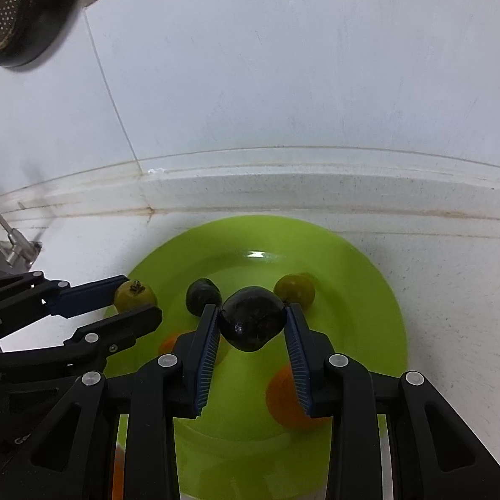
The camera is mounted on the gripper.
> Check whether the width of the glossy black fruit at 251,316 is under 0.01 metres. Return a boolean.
False
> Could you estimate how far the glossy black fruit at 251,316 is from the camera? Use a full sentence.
The glossy black fruit at 251,316 is at a depth of 0.107 metres.
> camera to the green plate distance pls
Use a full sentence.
From the viewpoint of this photo, the green plate is 0.115 metres away.
